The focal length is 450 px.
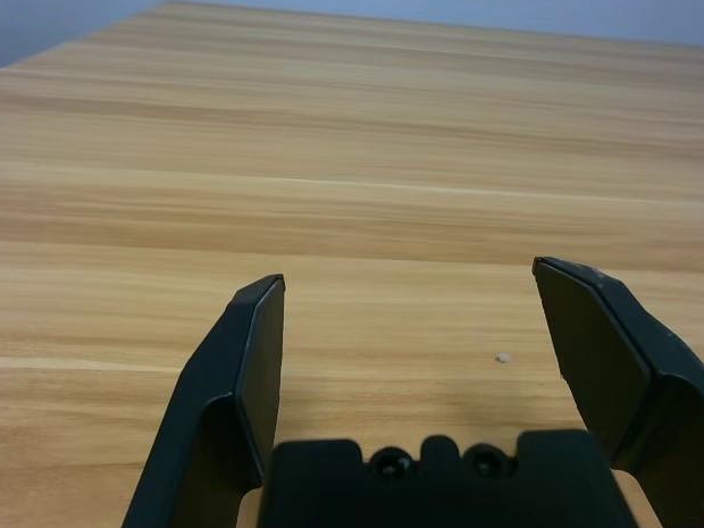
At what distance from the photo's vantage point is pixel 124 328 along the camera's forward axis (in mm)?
182

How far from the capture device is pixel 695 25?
574 millimetres

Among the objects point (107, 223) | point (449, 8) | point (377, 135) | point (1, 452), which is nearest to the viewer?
point (1, 452)

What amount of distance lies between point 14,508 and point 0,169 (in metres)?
0.208

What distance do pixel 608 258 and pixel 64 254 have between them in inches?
11.09

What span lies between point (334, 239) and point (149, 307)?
9.8cm

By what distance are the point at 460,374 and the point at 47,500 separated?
5.78 inches

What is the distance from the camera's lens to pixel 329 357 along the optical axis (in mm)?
184

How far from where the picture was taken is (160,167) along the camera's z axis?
27.4 centimetres

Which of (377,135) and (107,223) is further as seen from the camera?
(377,135)

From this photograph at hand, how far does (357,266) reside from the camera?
229 mm

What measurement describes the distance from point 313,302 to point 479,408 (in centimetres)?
8.4

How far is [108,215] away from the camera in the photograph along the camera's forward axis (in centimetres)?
23.6

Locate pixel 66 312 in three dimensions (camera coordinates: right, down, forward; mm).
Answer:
(-119, 20, 186)

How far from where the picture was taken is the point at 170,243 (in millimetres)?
224

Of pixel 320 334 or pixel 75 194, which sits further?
pixel 75 194

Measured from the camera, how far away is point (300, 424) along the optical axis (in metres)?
0.157

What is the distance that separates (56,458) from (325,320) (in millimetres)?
107

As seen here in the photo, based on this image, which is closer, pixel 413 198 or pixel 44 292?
pixel 44 292

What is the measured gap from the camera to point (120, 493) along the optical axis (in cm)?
13.5

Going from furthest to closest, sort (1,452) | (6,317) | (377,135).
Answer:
(377,135) > (6,317) > (1,452)

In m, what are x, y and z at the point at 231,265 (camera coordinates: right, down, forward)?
(-0.058, 0.001, 0.216)

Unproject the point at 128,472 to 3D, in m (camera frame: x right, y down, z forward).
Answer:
(-0.070, 0.065, 0.139)
